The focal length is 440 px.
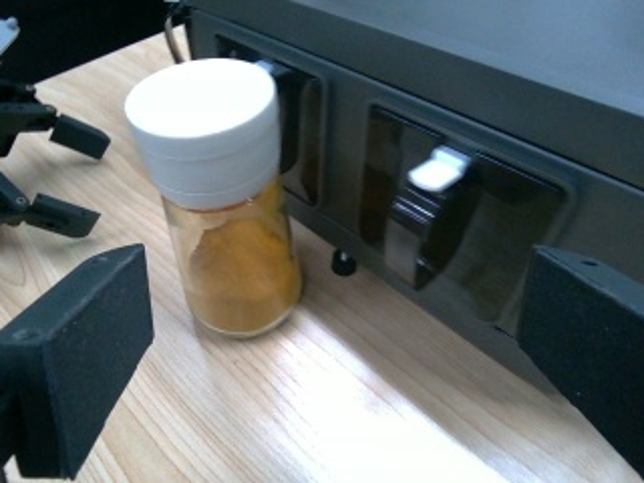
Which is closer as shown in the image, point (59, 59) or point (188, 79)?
point (188, 79)

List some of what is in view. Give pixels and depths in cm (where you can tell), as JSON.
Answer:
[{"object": "glass spice jar", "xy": [216, 202]}, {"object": "dark three-sided rack", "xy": [492, 151], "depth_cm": 16.3}]

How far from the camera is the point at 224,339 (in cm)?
23.3

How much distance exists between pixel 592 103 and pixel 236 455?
0.190 m

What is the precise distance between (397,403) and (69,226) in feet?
0.750

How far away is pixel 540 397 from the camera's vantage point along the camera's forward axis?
212 millimetres

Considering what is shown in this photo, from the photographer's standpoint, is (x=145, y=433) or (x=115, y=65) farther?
(x=115, y=65)

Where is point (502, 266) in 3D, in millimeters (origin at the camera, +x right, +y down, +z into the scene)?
(73, 10, 183)

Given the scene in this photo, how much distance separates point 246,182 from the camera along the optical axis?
17.6 cm

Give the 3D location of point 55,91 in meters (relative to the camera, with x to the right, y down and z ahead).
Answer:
(-0.273, -0.153, 0.429)

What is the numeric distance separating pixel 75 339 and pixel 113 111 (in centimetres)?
39.5

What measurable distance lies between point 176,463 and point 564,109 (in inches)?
8.03

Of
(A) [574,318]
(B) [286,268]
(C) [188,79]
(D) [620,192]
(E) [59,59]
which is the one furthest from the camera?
(E) [59,59]

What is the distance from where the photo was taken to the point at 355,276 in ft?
0.863

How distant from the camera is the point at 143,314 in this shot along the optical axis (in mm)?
90

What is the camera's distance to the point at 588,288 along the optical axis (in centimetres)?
8.2

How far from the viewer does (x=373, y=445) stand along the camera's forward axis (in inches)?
7.72

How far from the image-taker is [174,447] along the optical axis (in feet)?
0.634
